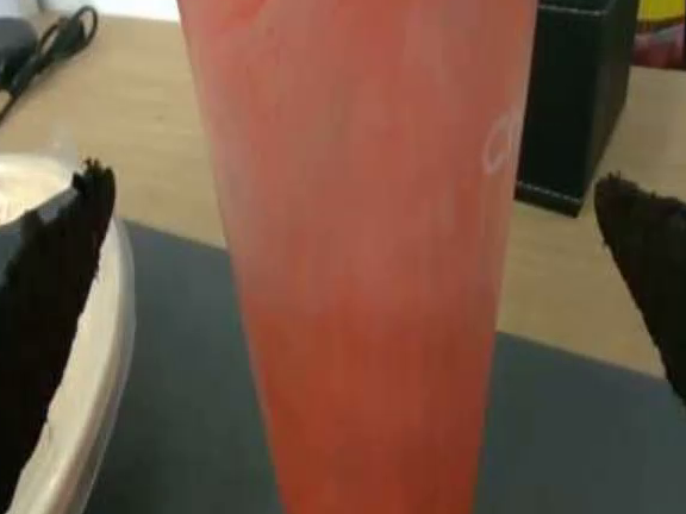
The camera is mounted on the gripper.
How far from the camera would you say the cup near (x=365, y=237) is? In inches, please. I'd say 4.1 in.
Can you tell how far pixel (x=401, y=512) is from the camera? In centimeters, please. About 14.6 cm from the camera.
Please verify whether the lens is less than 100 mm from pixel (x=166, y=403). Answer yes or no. no
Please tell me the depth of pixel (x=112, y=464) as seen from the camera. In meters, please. Roughly 0.230 m.
